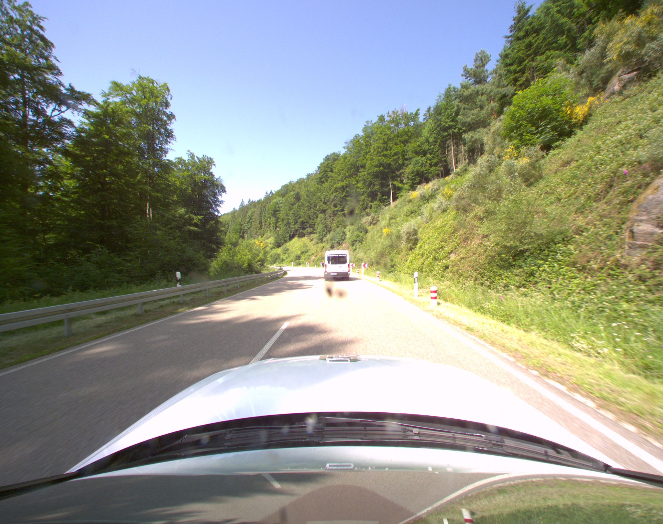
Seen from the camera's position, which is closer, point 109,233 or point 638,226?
point 638,226

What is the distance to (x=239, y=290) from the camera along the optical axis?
14471 mm

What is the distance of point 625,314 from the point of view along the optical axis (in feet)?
15.7

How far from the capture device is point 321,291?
13.1 meters

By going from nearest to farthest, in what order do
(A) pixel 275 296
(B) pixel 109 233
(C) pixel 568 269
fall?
(C) pixel 568 269, (A) pixel 275 296, (B) pixel 109 233

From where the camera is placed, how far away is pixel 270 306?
888cm

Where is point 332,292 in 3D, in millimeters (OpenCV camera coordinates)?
(-187, 1594, 12432)

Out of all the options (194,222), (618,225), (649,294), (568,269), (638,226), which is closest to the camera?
(649,294)

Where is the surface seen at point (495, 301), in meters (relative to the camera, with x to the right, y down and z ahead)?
(5.07, 1.28, 7.90)

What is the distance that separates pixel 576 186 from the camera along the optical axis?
348 inches

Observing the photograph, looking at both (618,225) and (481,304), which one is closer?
(618,225)

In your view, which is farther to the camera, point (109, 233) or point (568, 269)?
point (109, 233)

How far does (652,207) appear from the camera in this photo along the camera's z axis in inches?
210

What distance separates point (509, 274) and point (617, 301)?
3258 millimetres

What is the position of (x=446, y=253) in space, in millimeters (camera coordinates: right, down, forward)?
(6875, -418, 15373)

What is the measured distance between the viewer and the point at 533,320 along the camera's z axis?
19.8 feet

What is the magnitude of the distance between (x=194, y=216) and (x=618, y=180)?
2709 inches

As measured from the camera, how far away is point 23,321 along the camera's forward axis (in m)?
4.61

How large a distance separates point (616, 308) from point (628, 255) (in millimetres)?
1458

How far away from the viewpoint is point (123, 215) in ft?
86.7

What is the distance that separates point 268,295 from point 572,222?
11763 millimetres

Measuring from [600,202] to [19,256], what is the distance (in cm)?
1912

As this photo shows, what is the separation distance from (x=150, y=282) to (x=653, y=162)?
834 inches
